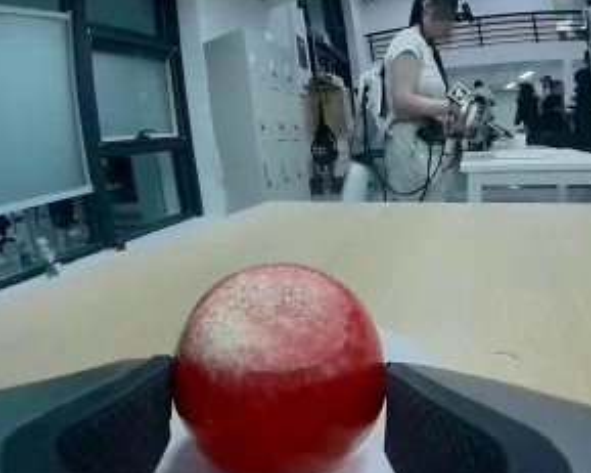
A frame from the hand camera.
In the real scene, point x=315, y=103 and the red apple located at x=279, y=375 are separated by three hundred seventy-six centimetres, point to point.
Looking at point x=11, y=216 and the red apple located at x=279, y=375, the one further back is point x=11, y=216.
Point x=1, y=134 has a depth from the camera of one hundred twenty-four centimetres.
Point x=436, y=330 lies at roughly nineteen centimetres from the camera.
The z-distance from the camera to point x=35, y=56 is one hundred thirty-two centimetres.
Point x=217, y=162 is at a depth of two hundred thirty-nine centimetres.
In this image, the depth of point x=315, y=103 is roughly three hundred forty-five centimetres.
